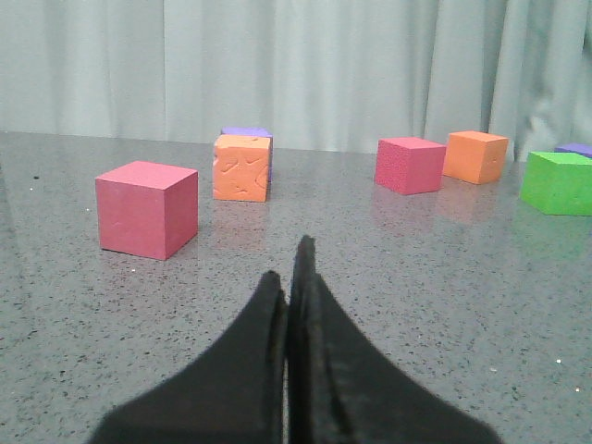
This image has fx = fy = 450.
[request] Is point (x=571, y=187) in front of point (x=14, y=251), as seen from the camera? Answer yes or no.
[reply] no
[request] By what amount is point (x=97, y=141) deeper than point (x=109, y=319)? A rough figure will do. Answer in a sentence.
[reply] Point (x=97, y=141) sits deeper in the scene than point (x=109, y=319), by 46 cm.
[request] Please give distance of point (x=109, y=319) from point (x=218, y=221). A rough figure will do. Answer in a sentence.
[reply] The distance separating point (x=109, y=319) and point (x=218, y=221) is roughly 18 cm.
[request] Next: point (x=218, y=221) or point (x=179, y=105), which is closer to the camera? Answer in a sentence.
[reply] Of point (x=218, y=221) and point (x=179, y=105), the one in front from the camera's view is point (x=218, y=221).
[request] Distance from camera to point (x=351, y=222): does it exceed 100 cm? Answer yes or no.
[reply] no
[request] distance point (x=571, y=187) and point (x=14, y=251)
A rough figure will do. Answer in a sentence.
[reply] Between point (x=571, y=187) and point (x=14, y=251), the distance is 56 cm.
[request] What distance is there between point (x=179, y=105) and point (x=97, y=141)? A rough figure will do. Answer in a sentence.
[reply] A string stretched from point (x=179, y=105) to point (x=97, y=141) would measure 15 cm.
